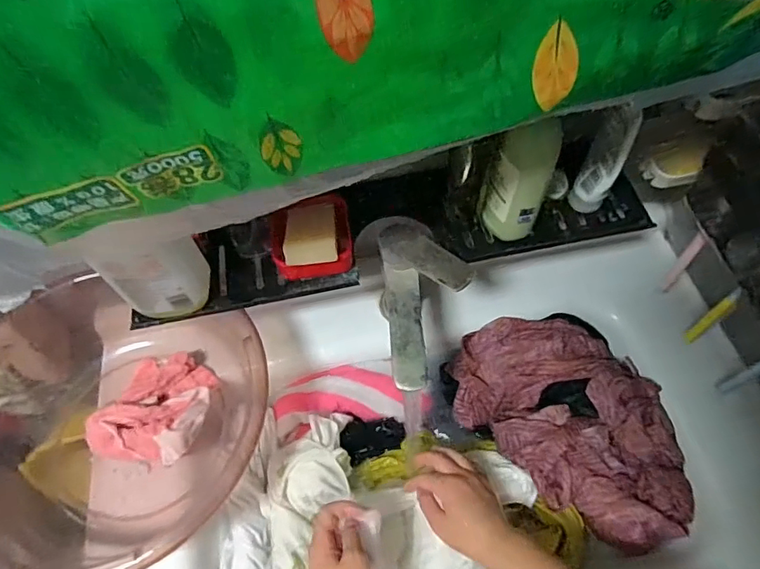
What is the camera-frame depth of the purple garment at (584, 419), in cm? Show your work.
Opposite edges: (466, 334), (687, 534)
Real size parallel to the image plane ≈ 37.5 cm
Apparent size = sqrt((687 - 466)^2 + (534 - 334)^2) = 298 px
Focal length ≈ 490 px
Distance from the camera = focal length * real size / apparent size = 490 * 37.5 / 298 = 61.7 cm
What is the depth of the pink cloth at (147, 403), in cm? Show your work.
Opposite edges: (194, 355), (98, 456)
Real size parallel to the image plane ≈ 16.8 cm
Apparent size = sqrt((194 - 98)^2 + (456 - 355)^2) = 139 px
Distance from the camera = focal length * real size / apparent size = 490 * 16.8 / 139 = 59.2 cm
